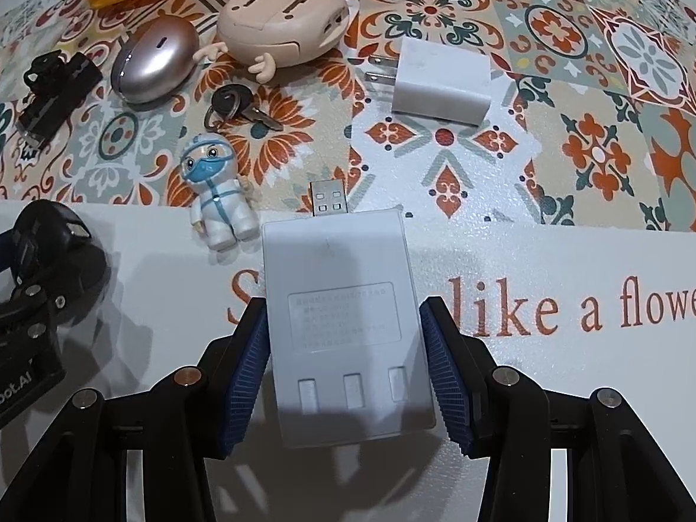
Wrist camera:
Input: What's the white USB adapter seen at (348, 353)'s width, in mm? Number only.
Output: 46
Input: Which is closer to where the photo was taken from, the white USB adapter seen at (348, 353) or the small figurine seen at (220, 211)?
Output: white USB adapter
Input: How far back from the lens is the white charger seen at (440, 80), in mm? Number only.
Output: 156
